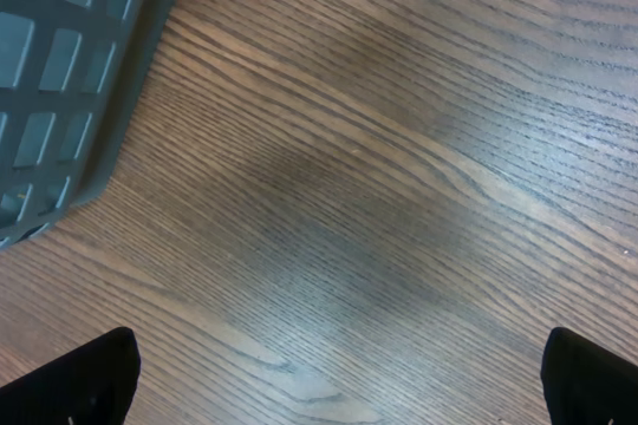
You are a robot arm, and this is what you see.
How do I reposition the tool tip sideways and up or down so it's aimed at the grey plastic basket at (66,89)? Reply in plain English.
To center the grey plastic basket on the tool axis, the gripper moves 12.0 centimetres to the left and 4.7 centimetres up.
Estimate how far from the lens the grey plastic basket is. Reply in plain English.
The camera sees the grey plastic basket at a depth of 17.0 centimetres.
